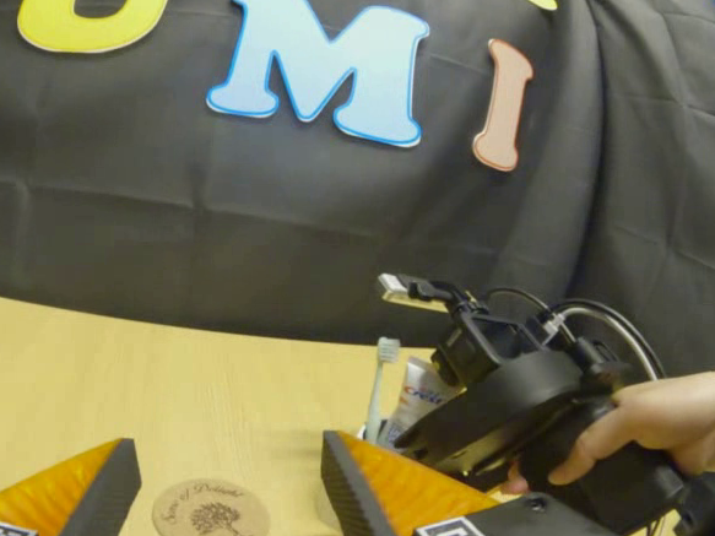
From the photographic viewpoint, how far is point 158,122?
576 millimetres

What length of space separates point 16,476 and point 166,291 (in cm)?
50.5

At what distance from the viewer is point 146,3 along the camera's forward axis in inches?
19.50

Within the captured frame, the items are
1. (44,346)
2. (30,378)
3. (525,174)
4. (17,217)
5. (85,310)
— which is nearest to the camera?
(30,378)

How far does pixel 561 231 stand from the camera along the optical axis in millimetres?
1039

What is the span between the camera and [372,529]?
0.265 feet

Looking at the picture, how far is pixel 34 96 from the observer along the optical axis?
45.3 centimetres

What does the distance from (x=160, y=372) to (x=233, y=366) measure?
0.389 feet

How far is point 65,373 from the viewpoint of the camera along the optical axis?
14.78 inches

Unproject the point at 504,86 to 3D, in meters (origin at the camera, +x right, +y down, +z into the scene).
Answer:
(0.395, -0.475, 0.814)

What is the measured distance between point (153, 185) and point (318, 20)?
49.6cm

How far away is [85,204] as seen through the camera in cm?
55.8

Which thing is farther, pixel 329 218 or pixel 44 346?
pixel 329 218

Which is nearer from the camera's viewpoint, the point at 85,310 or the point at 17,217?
the point at 17,217

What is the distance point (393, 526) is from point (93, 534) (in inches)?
3.15

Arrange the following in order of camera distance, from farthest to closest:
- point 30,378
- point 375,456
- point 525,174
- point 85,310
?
point 525,174
point 85,310
point 30,378
point 375,456

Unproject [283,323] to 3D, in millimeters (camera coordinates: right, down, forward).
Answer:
(-148, 129, 789)

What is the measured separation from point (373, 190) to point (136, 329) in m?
0.532

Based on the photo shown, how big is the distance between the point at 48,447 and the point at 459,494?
384 mm

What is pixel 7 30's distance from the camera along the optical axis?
1.232 ft

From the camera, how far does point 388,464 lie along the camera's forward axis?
121 mm

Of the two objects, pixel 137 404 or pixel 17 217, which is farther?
pixel 17 217

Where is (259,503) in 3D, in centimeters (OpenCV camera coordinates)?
(-7.5, 26.3, 31.3)
